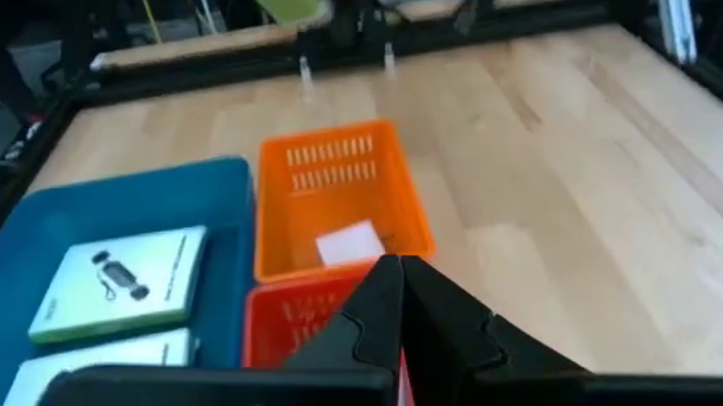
Query: distance from camera to point (443, 130)?
Result: Approx. 18.0 in
Query: Is distance camera to point (447, 38) smaller than 50 in? (Y/N)
Result: Y
Query: how far is it point (447, 38) to point (323, 50)
Result: Approx. 6.2 in
Query: Which of these is closer to the viewer: point (170, 223) or point (323, 50)?
Result: Point (170, 223)
Query: From this vantage point, how far off is point (53, 352)?
Result: Approx. 12.2 in
Query: Find which of point (619, 303) and point (2, 196) lies farther from the camera.
Result: Point (2, 196)
